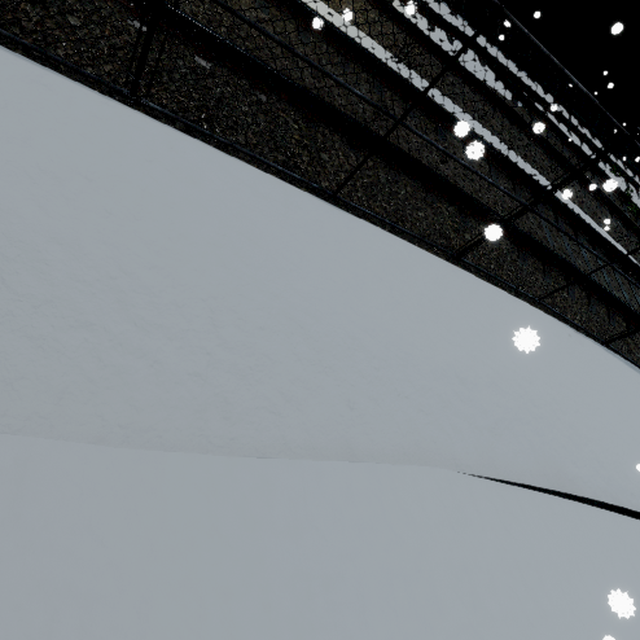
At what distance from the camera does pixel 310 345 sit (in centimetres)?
340

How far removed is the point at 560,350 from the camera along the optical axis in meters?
6.29

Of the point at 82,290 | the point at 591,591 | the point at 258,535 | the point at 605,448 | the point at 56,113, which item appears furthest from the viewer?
the point at 605,448

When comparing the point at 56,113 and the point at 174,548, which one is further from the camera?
the point at 56,113

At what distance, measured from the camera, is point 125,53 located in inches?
142

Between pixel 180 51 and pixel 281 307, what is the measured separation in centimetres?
277

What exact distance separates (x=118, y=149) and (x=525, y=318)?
5521mm

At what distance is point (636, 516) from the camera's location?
16.7 feet

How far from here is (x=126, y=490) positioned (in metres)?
2.01

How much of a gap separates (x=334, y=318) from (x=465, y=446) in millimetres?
1895

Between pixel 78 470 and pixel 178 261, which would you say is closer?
pixel 78 470

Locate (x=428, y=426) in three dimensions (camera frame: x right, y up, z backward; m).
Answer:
(1.01, -1.01, -3.95)

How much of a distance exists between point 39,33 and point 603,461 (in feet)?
24.6

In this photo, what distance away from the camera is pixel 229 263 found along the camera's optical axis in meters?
3.30

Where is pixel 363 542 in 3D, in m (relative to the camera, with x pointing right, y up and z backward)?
(0.27, -1.44, -2.66)

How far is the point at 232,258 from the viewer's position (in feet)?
11.0

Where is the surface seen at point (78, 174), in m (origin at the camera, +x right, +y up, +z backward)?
(-1.73, 1.03, -2.88)

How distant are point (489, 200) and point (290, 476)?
6.18 meters

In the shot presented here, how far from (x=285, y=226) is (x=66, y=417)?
246 centimetres

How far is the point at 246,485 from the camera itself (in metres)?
2.38

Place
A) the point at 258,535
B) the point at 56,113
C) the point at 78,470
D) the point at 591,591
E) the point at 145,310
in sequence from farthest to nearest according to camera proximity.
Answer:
the point at 591,591
the point at 56,113
the point at 145,310
the point at 258,535
the point at 78,470

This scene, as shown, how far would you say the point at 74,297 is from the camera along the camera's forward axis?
2.46 metres

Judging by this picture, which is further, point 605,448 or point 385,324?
point 605,448
